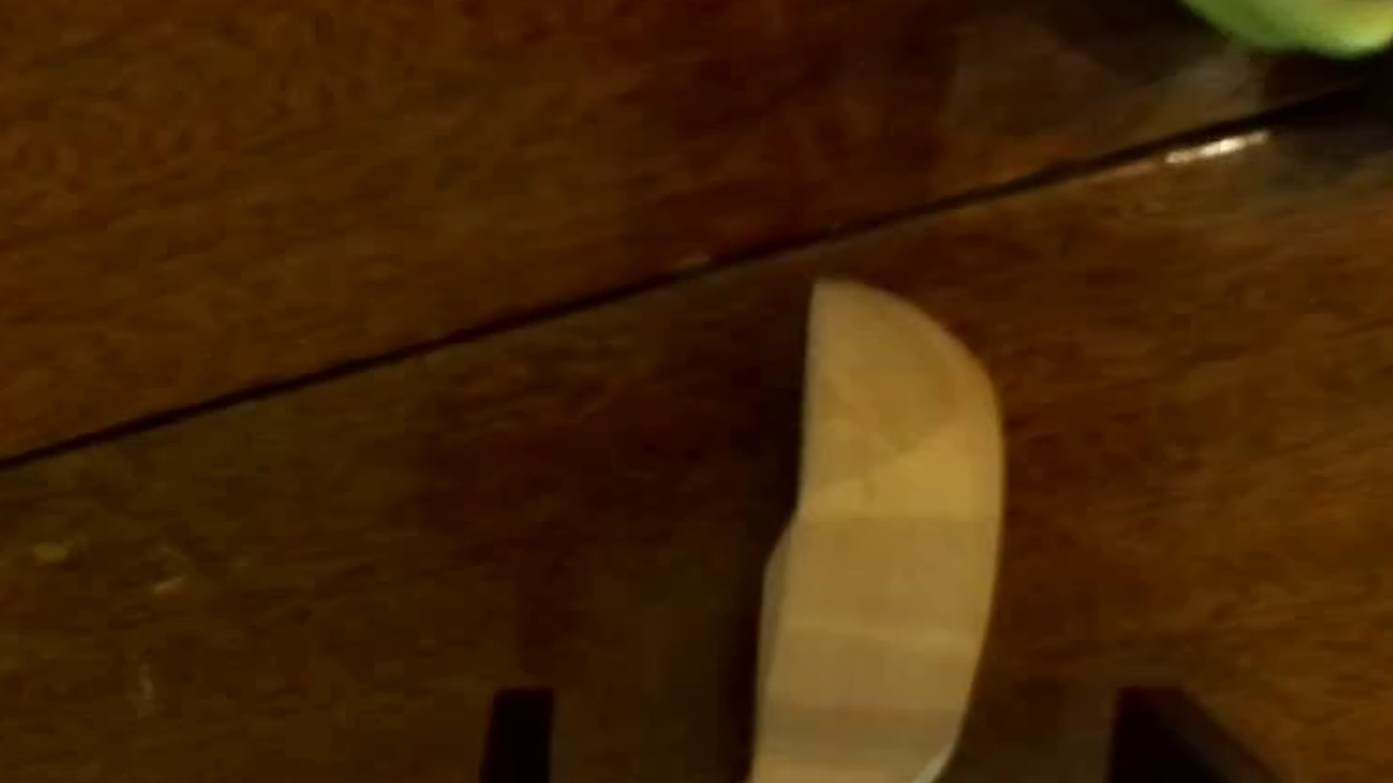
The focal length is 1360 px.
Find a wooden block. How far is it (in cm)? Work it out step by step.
Pixel: (885, 548)
Opposite edges: (766, 562), (995, 600)
Span in the image = √((995 − 766)² + (600 − 562)²) = 232 px
True span ≈ 2.5 cm
Distance from the camera = focal length × true span ÷ span in the image = 1360 × 2.5 ÷ 232 = 14.7 cm
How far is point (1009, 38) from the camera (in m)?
0.147
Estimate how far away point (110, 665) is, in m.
0.182
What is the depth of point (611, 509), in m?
0.171
